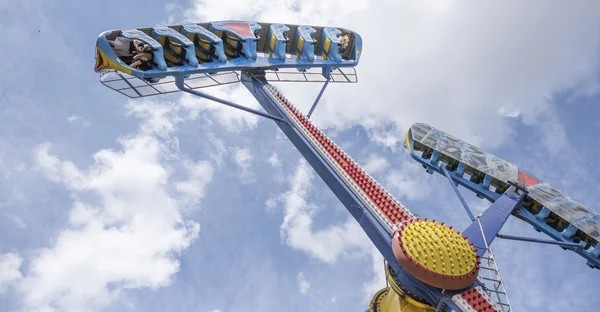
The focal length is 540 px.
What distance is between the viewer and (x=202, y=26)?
96.0 ft

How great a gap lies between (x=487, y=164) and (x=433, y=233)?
48.8 ft

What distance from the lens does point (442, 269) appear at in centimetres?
1641

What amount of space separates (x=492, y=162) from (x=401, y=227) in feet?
49.3

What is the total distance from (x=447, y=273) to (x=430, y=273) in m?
0.53

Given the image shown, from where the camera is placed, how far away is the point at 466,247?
56.7ft

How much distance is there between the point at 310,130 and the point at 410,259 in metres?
9.99

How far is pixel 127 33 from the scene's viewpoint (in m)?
25.0

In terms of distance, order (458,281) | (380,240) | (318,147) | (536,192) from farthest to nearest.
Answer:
(536,192), (318,147), (380,240), (458,281)

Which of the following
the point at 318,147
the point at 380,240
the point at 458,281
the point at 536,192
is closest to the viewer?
the point at 458,281

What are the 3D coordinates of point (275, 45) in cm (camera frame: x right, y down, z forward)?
(-138, -622, 3069)

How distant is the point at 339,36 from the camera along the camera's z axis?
1342 inches

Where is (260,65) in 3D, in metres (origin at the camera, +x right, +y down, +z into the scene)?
(-2.11, -4.84, 29.11)

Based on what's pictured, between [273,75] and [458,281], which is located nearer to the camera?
[458,281]

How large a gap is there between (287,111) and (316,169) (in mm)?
4077

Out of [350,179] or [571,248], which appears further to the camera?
[571,248]

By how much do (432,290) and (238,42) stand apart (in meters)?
17.7

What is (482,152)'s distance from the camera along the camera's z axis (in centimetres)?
3188

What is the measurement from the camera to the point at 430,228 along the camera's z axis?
17.6m

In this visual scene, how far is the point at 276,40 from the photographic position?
3066 cm

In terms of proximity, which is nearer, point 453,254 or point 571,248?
point 453,254

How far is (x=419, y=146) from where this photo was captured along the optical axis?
31.6 meters

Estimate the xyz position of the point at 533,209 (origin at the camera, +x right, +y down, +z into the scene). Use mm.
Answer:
(12276, 2813, 28641)
